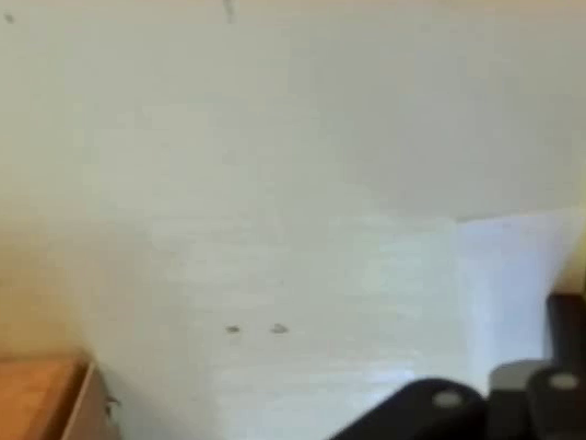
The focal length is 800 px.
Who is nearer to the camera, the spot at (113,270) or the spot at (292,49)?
The spot at (292,49)
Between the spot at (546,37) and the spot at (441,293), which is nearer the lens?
The spot at (546,37)
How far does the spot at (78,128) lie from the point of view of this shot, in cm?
15.0 cm
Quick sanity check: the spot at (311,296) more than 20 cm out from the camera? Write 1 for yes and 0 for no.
0
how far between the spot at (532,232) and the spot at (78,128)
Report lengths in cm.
8.5 cm
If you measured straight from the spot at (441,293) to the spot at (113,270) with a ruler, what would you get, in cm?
6.5 cm
